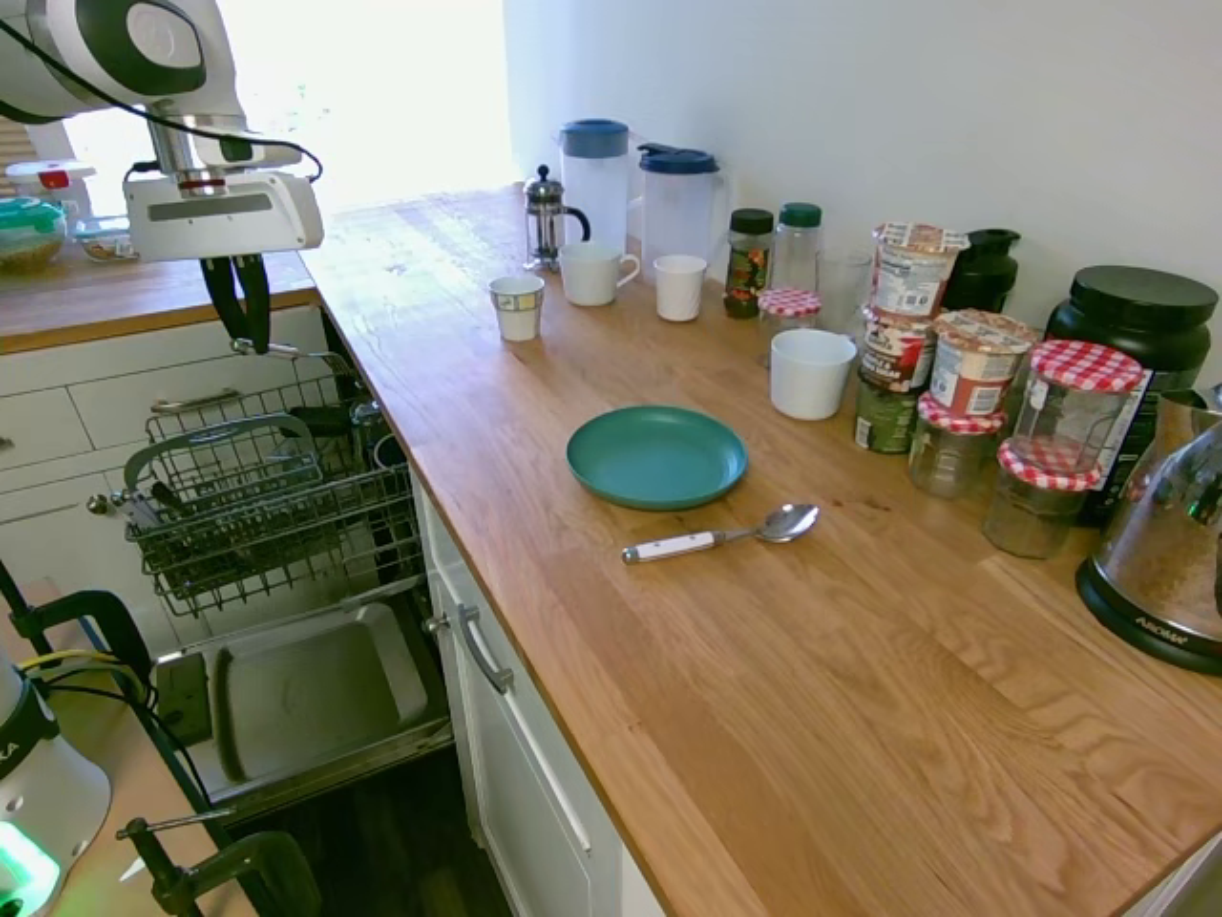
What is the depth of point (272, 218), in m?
0.708
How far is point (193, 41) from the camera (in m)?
0.639
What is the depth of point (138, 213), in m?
0.741
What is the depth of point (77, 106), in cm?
62.2
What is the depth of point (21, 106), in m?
0.623
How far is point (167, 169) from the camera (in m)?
0.692
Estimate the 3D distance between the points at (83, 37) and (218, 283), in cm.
23.6
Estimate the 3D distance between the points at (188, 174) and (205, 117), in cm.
5.7
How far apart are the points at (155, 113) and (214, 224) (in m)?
0.102
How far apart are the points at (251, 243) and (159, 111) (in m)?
0.130
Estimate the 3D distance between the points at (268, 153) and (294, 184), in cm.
3.3
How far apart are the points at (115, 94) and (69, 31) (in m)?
0.049
